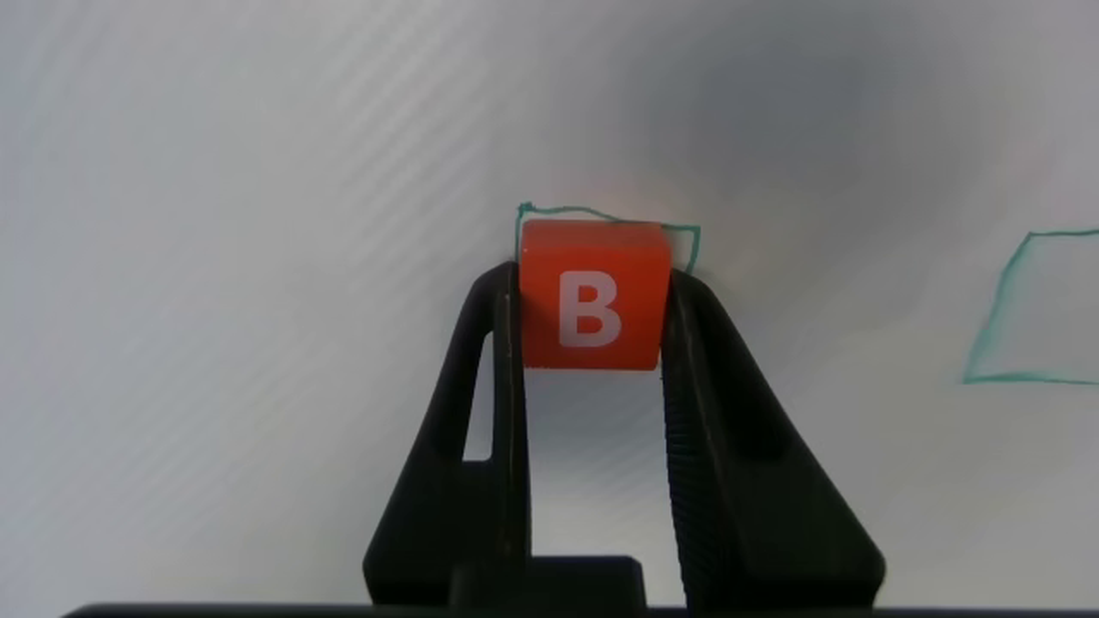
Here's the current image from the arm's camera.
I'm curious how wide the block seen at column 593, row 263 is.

around 2.9cm

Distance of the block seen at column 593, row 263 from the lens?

around 11.1cm

